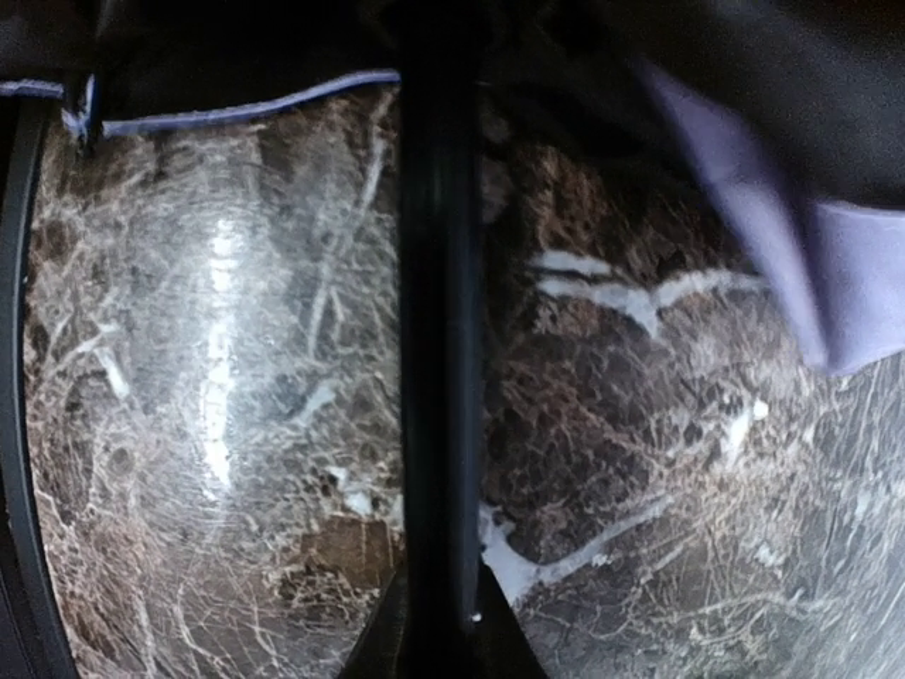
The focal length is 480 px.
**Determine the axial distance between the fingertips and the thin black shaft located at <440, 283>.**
About 21 millimetres

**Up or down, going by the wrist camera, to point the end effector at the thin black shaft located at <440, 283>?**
Up

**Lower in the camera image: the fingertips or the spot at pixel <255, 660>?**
The spot at pixel <255, 660>

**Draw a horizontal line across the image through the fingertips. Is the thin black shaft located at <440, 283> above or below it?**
Above

